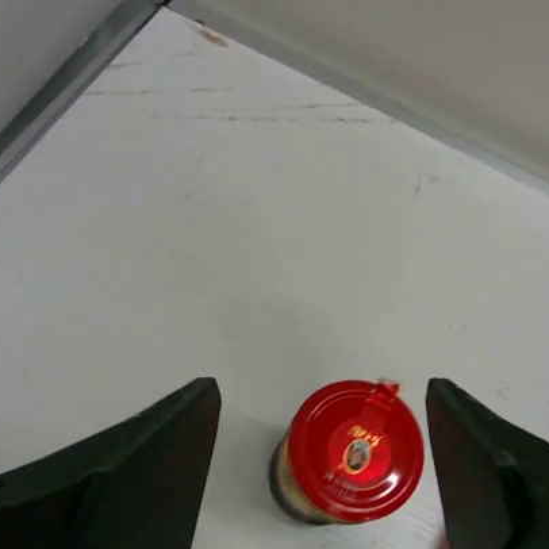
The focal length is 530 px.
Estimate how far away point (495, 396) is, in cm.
41.8
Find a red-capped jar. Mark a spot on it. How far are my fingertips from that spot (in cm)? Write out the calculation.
Where the fingertips would meet: at (320, 391), depth: about 14.9 cm
Red-capped jar: at (345, 465), depth: about 24.1 cm
Ahead = object depth - fingertip depth = 24.1 - 14.9 = 9.2 cm
Right of the fingertips: about 0.8 cm
Down from the fingertips: about 4.4 cm
Total distance = sqrt(ahead^2 + right^2 + down^2) = sqrt(9.2^2 + 0.8^2 + 4.4^2) = 10.2 cm
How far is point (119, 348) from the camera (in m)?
0.37
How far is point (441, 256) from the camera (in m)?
0.46
